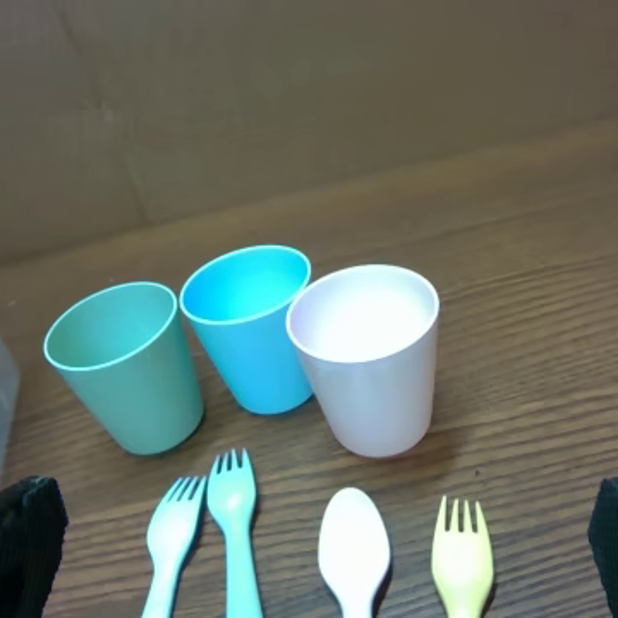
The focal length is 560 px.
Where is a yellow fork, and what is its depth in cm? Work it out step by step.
Position in the image: (464, 572)
Edges: (431, 557), (491, 557)
Span in pixels = 491 - 431 = 60 px
Actual span: about 2.5 cm
Distance = focal length * actual span / span in pixels = 560 * 2.5 / 60 = 23.3 cm
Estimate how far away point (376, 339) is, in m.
0.31
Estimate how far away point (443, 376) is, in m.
0.34
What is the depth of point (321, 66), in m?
0.55
